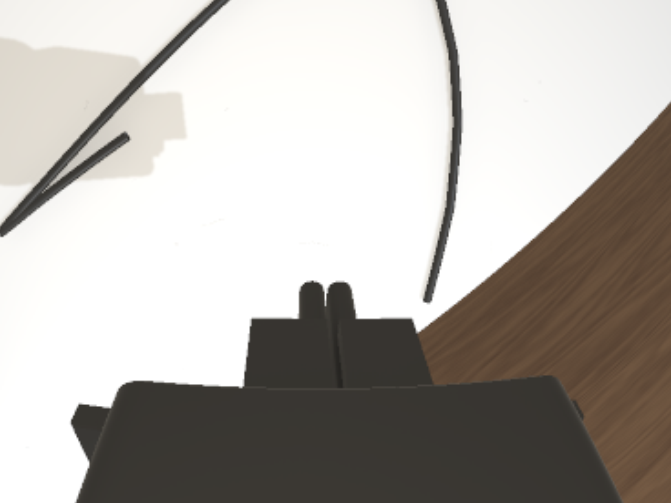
The surface at <668, 144> — depth? Answer in centimetres.
Answer: ~71.6 centimeters
Who's farther from the camera here, the surface at <298, 42> or the surface at <358, 303>?
Answer: The surface at <358, 303>
Range to the surface at <622, 75>? Answer in centimetres.
Answer: ~26.1 centimeters
distance the surface at <298, 42> and the surface at <31, 328>
Answer in centimetres.
Answer: ~23.5 centimeters
Tell me if the surface at <31, 328> is farther away than the surface at <629, 206>.
Answer: No
distance from camera to the surface at <294, 128>? Answer in centimetres.
Answer: ~23.2 centimeters
How far is the surface at <294, 128> away from the surface at <668, 144>? Answer in centimetres.
Answer: ~83.6 centimeters
